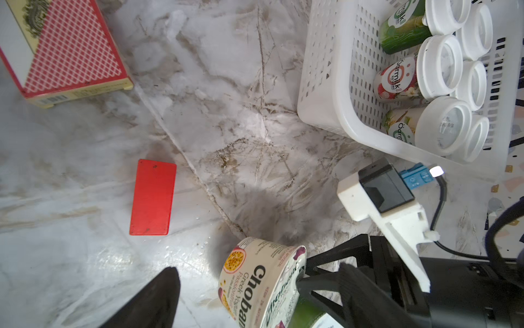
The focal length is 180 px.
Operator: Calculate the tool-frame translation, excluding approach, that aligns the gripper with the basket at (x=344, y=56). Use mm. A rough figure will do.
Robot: 59mm to the right; 97mm up
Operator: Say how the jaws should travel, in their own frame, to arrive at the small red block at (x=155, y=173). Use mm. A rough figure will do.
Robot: 83mm to the left; 19mm up; 68mm forward
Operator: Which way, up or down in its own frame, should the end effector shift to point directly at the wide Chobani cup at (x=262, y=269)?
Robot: down
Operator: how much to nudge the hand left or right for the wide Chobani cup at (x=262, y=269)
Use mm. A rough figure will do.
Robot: 3mm to the right
